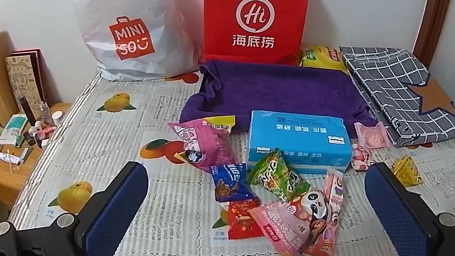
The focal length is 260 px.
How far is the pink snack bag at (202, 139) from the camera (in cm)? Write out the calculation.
Real span ≈ 7.4 cm
Edge pixels: (194, 119), (213, 165)
Span in pixels = √((213 − 194)² + (165 − 119)²) = 50 px
Depth = focal length × real span ÷ span in pixels = 260 × 7.4 ÷ 50 = 38.5 cm
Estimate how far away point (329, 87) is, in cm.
59.4
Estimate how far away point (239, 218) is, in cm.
28.3
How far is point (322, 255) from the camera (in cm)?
25.9
